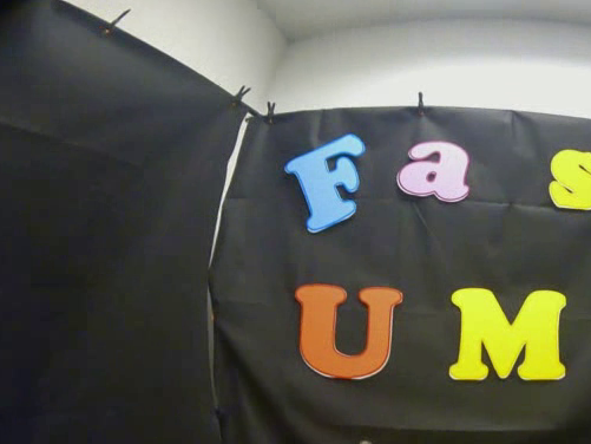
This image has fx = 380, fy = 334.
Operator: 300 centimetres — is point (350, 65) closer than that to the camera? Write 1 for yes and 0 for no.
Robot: 1
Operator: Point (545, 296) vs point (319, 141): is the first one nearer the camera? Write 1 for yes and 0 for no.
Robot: 1
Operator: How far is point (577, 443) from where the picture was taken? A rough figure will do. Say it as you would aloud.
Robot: Sixty-four centimetres.
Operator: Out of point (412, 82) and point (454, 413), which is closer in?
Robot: Point (454, 413).
